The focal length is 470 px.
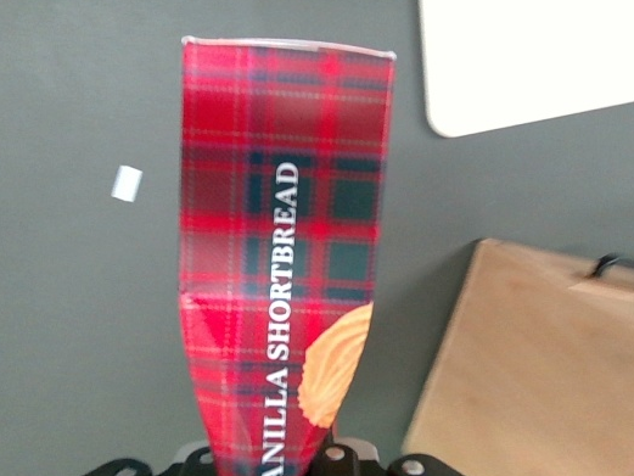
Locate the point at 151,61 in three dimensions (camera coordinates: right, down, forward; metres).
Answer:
(-0.169, -0.180, 0.489)

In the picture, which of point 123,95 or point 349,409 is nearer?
point 123,95

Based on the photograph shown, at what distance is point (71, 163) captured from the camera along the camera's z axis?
50.3 cm

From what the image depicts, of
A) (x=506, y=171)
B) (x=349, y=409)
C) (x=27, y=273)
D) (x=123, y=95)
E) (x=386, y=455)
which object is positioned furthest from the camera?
(x=386, y=455)

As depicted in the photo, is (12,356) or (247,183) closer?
(247,183)

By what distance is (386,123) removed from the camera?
93 millimetres

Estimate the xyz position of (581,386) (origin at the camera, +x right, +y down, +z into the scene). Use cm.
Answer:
(24.4, 13.7, 42.9)

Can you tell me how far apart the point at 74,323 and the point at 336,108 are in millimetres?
570

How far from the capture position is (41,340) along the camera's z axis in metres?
0.56

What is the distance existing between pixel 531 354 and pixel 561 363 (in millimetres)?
42

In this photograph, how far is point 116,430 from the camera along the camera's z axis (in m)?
0.62

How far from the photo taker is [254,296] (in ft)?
0.30

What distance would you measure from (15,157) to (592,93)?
67.3 centimetres

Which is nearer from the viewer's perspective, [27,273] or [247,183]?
[247,183]

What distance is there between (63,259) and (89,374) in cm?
15.7

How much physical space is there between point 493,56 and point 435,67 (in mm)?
72

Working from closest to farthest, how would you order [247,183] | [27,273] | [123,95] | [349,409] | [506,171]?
[247,183], [123,95], [27,273], [506,171], [349,409]

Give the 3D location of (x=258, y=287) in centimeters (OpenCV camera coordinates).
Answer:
(-1.1, 1.0, 9.2)

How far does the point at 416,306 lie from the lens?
65.3cm

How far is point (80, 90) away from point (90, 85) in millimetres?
11

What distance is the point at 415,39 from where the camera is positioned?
1.759 ft

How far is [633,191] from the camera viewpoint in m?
0.66

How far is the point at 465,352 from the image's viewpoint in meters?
0.62
